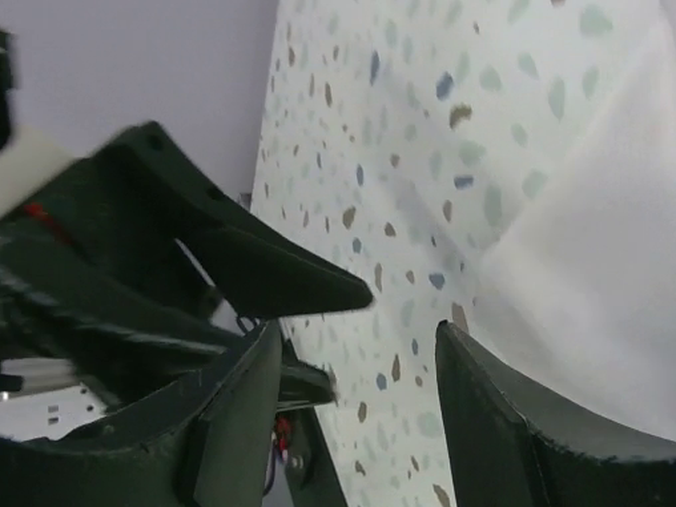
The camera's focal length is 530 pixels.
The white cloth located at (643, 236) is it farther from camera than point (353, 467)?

No

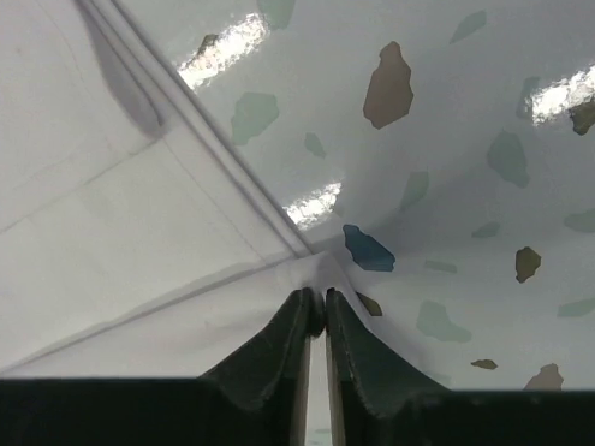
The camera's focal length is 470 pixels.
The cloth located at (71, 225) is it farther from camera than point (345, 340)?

Yes

